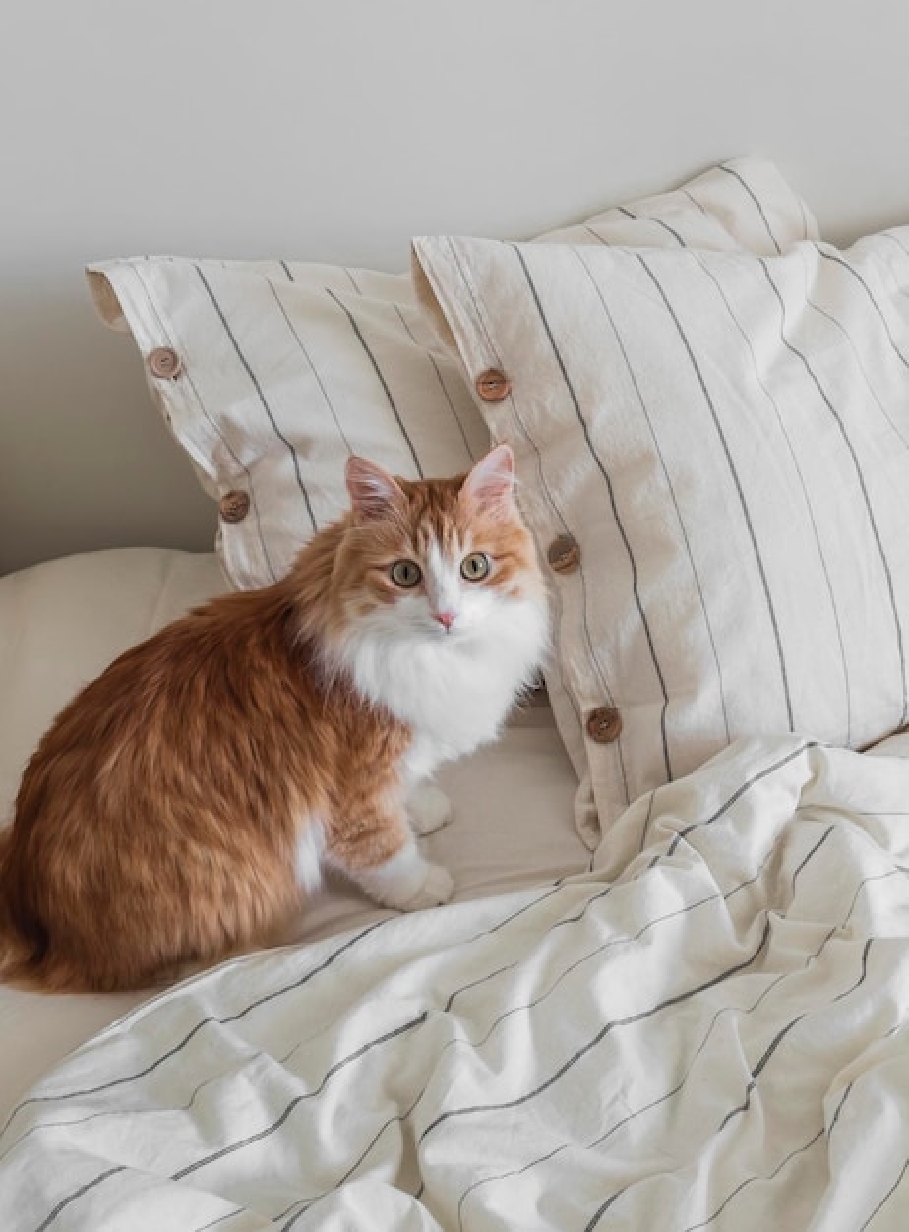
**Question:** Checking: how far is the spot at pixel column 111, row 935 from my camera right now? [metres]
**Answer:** 1.464

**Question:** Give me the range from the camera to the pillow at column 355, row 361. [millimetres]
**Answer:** 1691

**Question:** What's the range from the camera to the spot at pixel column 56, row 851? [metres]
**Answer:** 1.462

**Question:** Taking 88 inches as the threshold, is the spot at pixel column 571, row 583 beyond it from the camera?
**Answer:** No.

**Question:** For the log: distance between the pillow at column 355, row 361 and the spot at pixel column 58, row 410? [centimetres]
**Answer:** 37.7

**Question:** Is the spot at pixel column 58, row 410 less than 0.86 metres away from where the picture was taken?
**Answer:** No.

